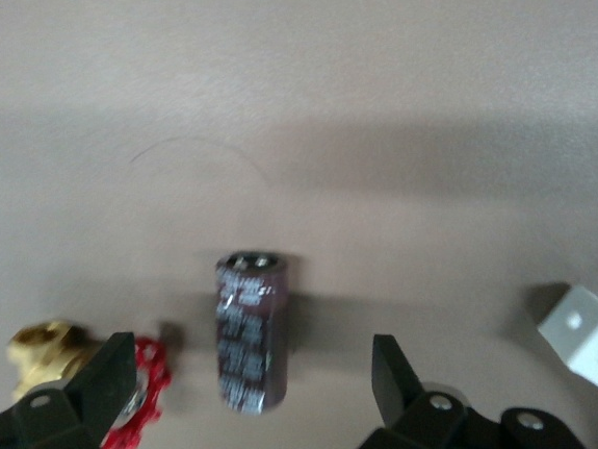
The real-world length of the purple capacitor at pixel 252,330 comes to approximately 6.7 centimeters.
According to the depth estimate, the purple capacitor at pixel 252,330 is 15.8 centimeters from the camera.
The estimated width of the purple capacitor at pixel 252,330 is 2.9 centimeters.
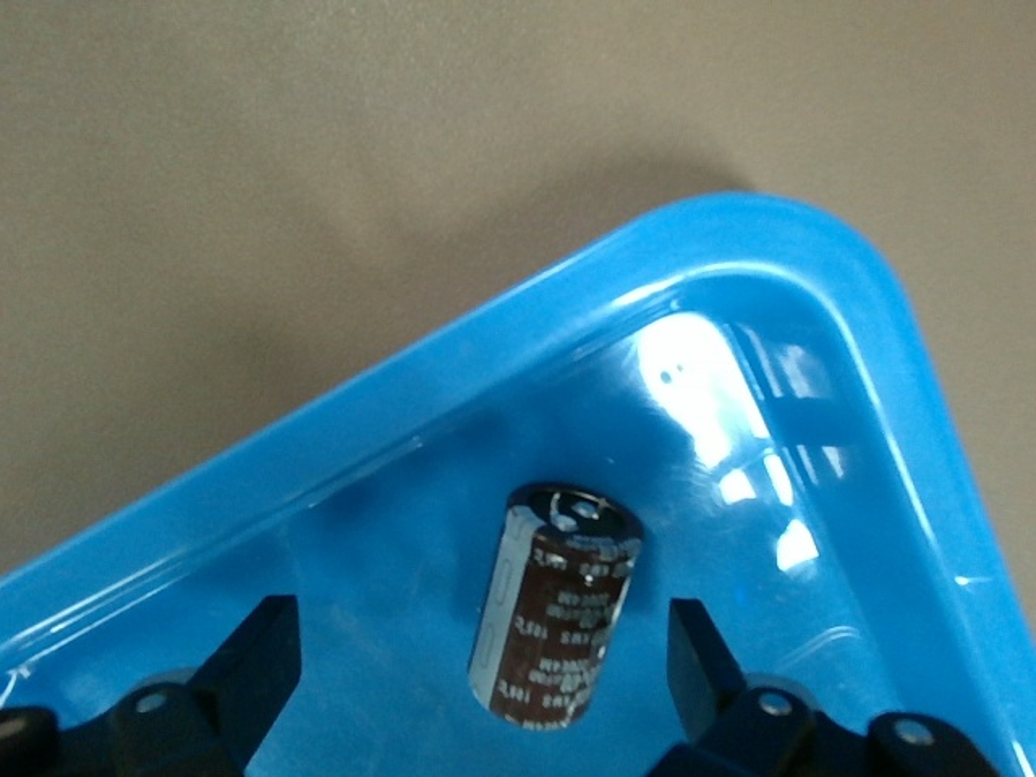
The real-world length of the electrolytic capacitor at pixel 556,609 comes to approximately 5.2 centimeters.
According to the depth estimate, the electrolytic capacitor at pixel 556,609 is 12.5 centimeters from the camera.
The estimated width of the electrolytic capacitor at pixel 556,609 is 2.7 centimeters.
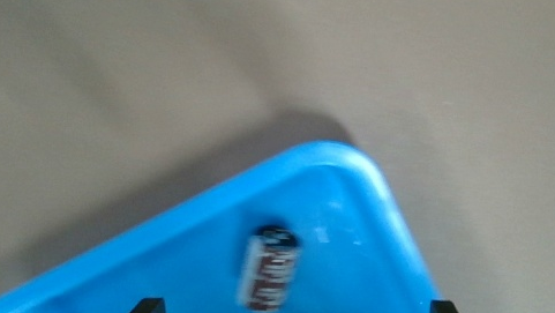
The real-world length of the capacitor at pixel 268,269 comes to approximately 5.2 centimeters.
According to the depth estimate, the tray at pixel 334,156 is 24.3 centimeters from the camera.
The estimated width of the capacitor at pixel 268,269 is 2.9 centimeters.
